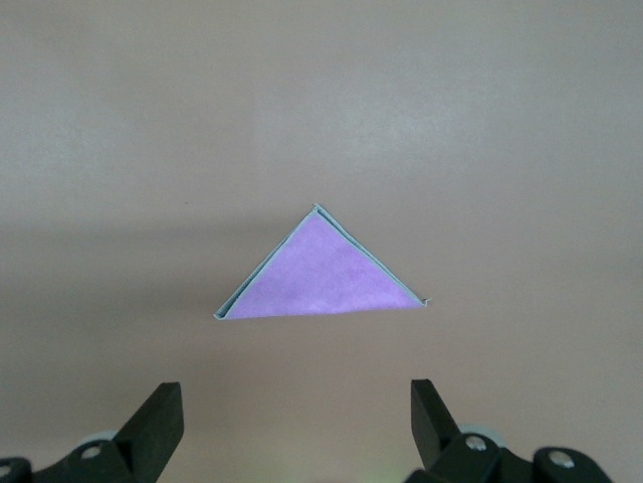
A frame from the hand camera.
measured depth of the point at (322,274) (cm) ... 60.2
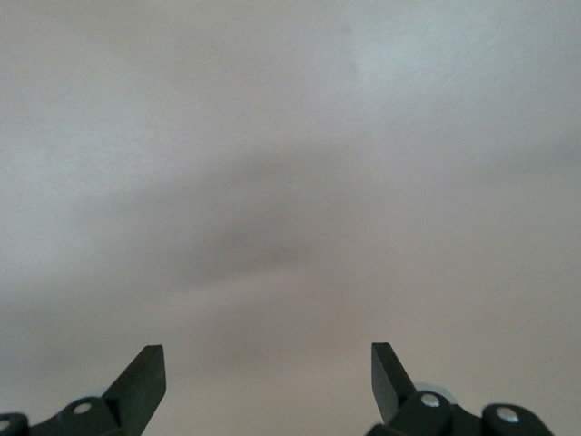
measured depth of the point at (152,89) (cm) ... 42.6
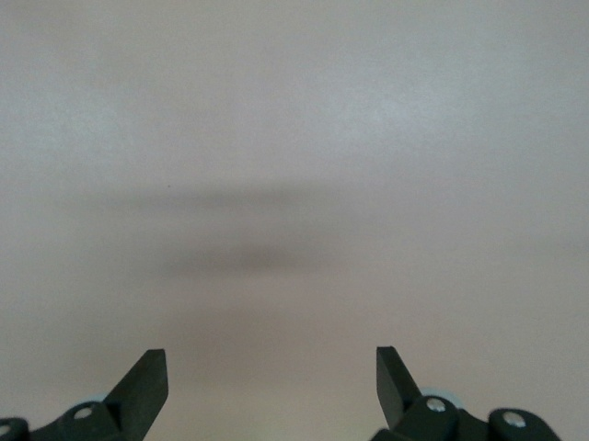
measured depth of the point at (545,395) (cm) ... 56.2
